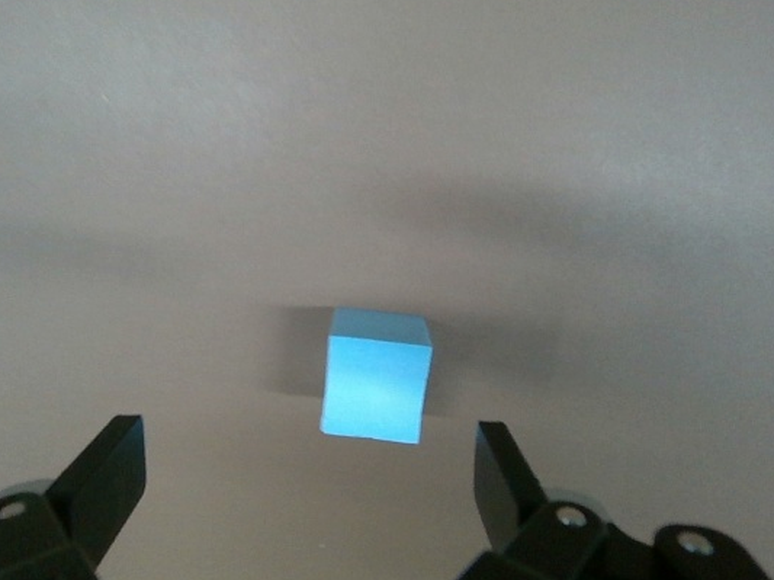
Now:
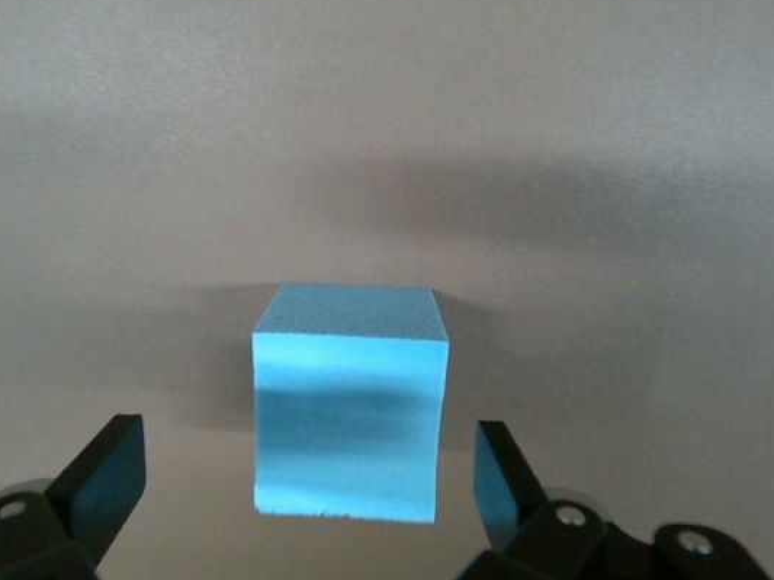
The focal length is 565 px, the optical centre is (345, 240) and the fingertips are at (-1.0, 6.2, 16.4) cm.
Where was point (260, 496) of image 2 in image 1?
[324, 425]
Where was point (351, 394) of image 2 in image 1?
[378, 372]
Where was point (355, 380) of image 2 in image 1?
[378, 366]
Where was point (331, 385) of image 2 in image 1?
[367, 368]
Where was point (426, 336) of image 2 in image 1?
[419, 344]
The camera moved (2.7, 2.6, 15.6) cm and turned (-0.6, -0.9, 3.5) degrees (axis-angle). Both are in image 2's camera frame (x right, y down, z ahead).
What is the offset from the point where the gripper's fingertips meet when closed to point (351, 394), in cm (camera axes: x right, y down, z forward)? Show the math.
Same point in image 1: (378, 372)
Lens distortion: small
Without the rotation = (378, 372) rotated by (0.6, 0.9, -3.5) degrees = (395, 363)
Parallax in x = 395 - 351 = 44 px
Pixels from centre = 395 - 345 = 50 px
Depth = (focal length * move right - pixels from centre * move ahead) / parallax = (565 * 2.7 - 50 * 15.6) / 44 = (1525.5 - 780) / 44 = 745.5 / 44 = 16.9 cm
Right of the camera = (x - centre x) * depth / focal length = (351 - 345) * 16.9 / 565 = 0.2 cm
Down from the camera = (y - centre y) * depth / focal length = (394 - 240) * 16.9 / 565 = 4.6 cm
From the fingertips = (right, down, depth) - fingertips = (0.2, 4.6, 16.9) - (-1.0, 6.2, 16.4) = (1.2, -1.6, 0.5) cm
Between the fingers? maybe
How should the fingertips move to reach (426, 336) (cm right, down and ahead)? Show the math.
Same point in image 1: (419, 344)
Lens distortion: small
Without the rotation = (419, 344) rotated by (0.6, 0.9, -3.5) degrees = (434, 333)
Parallax in x = 434 - 426 = 8 px, too small to triangulate
Estimated depth: about 16.8 cm
Right of the camera = (x - centre x) * depth / focal length = (426 - 345) * 16.8 / 565 = 2.4 cm
Down from the camera = (y - centre y) * depth / focal length = (336 - 240) * 16.8 / 565 = 2.9 cm
From the fingertips = (right, down, depth) - fingertips = (2.4, 2.9, 16.8) - (-1.0, 6.2, 16.4) = (3.4, -3.3, 0.4) cm
Between the fingers? no
